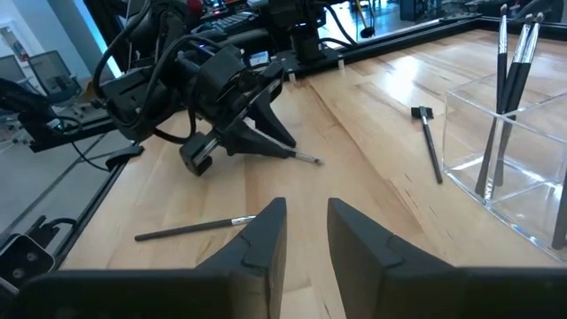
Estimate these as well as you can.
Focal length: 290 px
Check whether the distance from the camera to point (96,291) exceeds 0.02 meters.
Yes.
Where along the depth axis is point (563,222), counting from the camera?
0.176 meters.
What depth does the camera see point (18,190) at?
2.539 meters.
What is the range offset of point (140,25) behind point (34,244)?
0.085 meters.
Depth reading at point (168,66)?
0.343 meters.
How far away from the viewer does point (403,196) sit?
0.255 meters.
